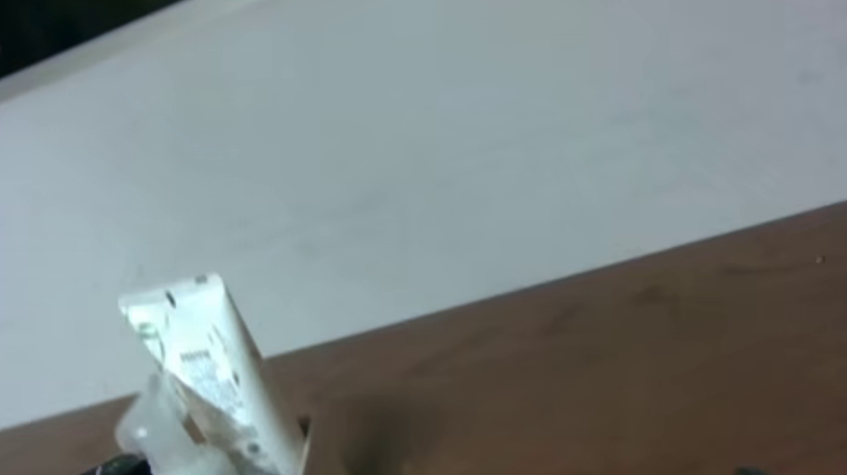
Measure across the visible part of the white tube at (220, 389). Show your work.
Physical size: about 11.8 cm
Opposite edges: (167, 287), (262, 469)
Size in pixels = sqrt((262 - 167)^2 + (469 - 287)^2) = 205 px
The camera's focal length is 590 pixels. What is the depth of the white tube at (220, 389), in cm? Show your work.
Depth = focal length * physical size / size in pixels = 590 * 11.8 / 205 = 34.0 cm
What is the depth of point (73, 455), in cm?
64.8
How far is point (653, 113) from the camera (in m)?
0.544
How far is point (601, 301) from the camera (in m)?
0.561
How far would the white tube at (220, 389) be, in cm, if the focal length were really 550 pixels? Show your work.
Depth = focal length * physical size / size in pixels = 550 * 11.8 / 205 = 31.7 cm
